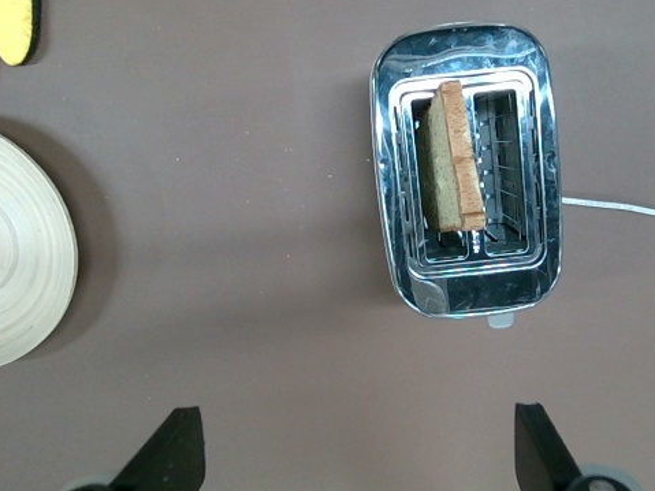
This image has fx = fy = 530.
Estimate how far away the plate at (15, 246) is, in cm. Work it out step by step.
Real size ≈ 26.2 cm
Edge pixels: (15, 145), (15, 359)
Size in the image = 359 − 145 = 214 px
Depth = focal length × real size ÷ size in the image = 530 × 26.2 ÷ 214 = 64.9 cm
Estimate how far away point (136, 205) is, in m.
0.64
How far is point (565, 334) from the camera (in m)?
0.65
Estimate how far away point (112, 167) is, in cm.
63.2
